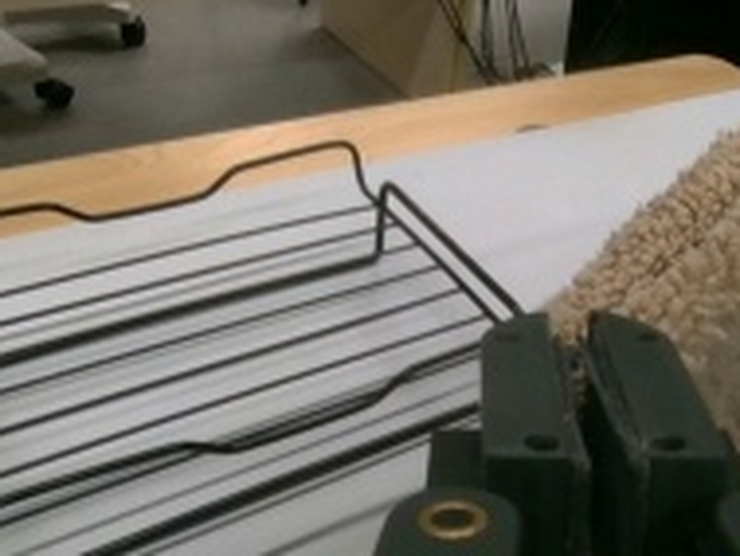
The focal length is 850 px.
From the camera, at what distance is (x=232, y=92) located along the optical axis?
192.4cm

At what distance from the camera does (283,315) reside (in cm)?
38.5

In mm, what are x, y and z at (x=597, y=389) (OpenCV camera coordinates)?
(24, 12, 88)

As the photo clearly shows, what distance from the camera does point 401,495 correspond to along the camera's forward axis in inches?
12.02

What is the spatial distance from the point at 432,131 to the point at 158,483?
33.7cm

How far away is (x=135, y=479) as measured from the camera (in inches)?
12.11

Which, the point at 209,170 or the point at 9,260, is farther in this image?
the point at 209,170

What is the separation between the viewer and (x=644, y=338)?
0.10 meters

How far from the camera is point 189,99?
1.88m

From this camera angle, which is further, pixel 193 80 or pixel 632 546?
pixel 193 80

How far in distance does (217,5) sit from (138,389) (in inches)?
83.21

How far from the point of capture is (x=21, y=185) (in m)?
0.49

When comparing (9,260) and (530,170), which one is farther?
(530,170)

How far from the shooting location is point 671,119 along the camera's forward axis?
1.899 ft

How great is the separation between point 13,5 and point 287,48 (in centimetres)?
84.3

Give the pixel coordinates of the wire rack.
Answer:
(182, 377)

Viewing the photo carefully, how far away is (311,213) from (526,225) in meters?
0.11

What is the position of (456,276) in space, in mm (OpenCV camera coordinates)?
(43, -1, 410)
